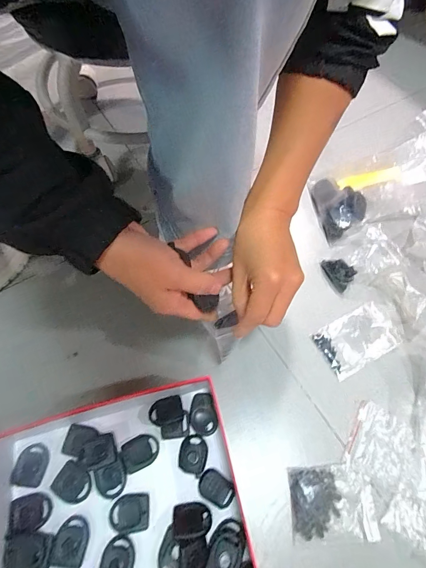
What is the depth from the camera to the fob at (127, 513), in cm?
32.0
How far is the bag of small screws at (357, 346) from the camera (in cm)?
42.7
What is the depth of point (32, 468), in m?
0.338
